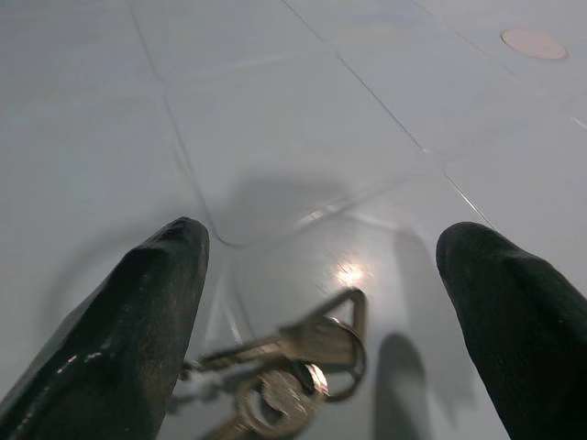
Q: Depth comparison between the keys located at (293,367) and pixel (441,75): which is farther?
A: Looking at the keys located at (293,367) and pixel (441,75), the one further back is pixel (441,75).
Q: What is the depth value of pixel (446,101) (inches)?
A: Along the camera's viewing axis, pixel (446,101) is 8.5 in out.
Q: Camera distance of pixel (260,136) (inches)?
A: The distance from the camera to pixel (260,136) is 7.1 in.
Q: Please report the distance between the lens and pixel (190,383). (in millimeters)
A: The camera is separated from pixel (190,383) by 107 mm.
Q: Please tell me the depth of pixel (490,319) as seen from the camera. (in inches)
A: The depth of pixel (490,319) is 3.1 in.
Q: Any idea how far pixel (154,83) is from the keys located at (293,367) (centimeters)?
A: The 3D distance between pixel (154,83) and the keys located at (293,367) comes to 16.5 cm.
